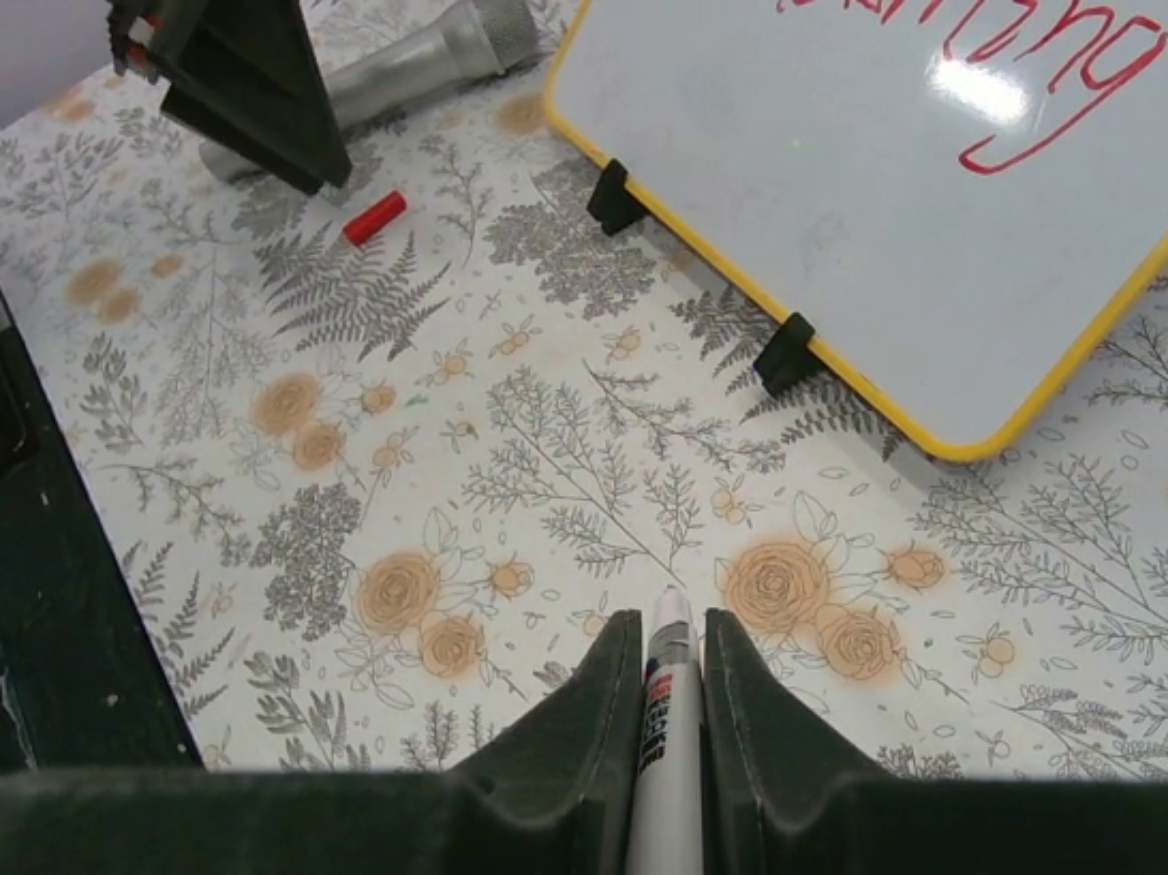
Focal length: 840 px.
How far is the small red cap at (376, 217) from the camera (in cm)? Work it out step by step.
Physical size ~ 4.0 cm
Edge pixels: (349, 238), (402, 198)
Size in pixels = sqrt((402 - 349)**2 + (238 - 198)**2) = 66 px
Distance from the camera = focal length * physical size / size in pixels = 840 * 4.0 / 66 = 50.9 cm
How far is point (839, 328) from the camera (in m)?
0.35
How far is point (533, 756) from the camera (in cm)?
8.6
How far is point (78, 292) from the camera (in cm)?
54.4
